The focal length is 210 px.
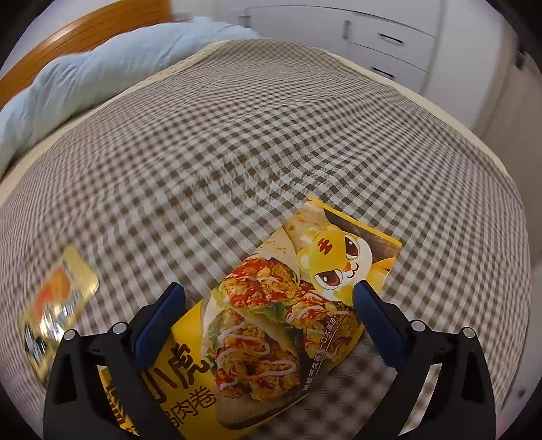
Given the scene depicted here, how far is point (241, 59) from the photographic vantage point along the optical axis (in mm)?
423

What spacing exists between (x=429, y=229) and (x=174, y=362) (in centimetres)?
19.3

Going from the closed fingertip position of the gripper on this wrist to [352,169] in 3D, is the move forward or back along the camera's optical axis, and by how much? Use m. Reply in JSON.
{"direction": "forward", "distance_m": 0.040}

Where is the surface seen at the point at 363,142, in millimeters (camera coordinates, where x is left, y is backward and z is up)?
(-101, -195, 88)

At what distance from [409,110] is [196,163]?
1.195ft

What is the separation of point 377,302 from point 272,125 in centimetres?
18.6

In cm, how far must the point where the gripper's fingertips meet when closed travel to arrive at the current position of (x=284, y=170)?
8.8

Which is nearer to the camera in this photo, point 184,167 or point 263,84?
point 184,167

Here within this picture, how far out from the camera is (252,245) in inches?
4.89

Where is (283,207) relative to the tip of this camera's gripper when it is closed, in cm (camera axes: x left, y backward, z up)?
(-0.8, -1.3, 4.8)

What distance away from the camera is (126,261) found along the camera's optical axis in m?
0.111

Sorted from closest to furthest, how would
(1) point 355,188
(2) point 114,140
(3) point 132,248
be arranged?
(3) point 132,248 < (1) point 355,188 < (2) point 114,140

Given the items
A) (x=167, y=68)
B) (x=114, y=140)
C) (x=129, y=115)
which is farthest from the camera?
(x=167, y=68)

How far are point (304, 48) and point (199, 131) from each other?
474 millimetres

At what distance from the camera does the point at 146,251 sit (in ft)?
0.384

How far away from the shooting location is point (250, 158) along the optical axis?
0.165m

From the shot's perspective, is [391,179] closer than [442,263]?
No

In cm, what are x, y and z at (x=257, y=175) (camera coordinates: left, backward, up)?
(0.9, -15.7, 3.8)

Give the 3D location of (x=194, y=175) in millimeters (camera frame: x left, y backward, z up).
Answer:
(58, -153, 39)

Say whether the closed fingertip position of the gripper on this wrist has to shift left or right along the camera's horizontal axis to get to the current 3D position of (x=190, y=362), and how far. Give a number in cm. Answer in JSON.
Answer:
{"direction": "left", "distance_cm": 3.4}

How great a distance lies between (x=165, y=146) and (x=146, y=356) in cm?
18.4

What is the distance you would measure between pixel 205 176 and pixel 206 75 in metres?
0.324

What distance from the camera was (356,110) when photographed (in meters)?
0.239

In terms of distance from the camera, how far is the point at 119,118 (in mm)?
239

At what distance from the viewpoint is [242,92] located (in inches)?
10.04

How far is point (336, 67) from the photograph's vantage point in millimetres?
397

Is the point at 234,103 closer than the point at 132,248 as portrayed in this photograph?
No
